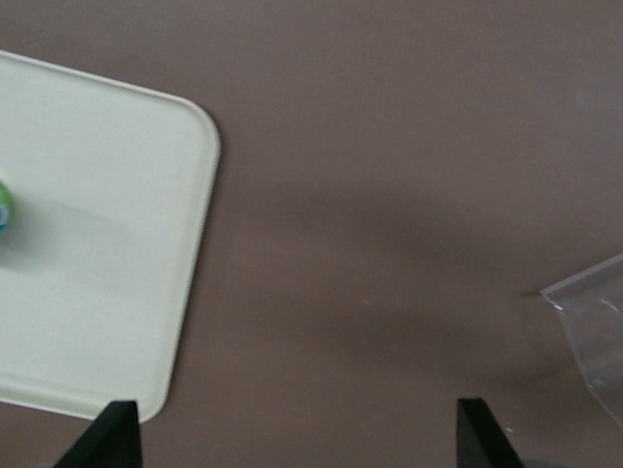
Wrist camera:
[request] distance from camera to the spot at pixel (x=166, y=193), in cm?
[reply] around 40.8 centimetres
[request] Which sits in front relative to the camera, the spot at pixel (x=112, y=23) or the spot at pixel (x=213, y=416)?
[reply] the spot at pixel (x=112, y=23)
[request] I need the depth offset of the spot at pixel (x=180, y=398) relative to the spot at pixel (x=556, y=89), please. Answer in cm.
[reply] around 6.4 centimetres
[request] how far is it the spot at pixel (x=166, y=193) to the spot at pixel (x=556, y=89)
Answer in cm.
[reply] around 30.1 centimetres
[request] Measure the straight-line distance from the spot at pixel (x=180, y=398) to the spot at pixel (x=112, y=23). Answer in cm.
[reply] around 29.4 centimetres
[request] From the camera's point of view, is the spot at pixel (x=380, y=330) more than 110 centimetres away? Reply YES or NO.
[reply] NO
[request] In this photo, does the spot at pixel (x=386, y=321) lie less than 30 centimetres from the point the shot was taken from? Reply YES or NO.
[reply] NO
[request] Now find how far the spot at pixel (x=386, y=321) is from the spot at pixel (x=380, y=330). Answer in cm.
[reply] around 1.0 centimetres
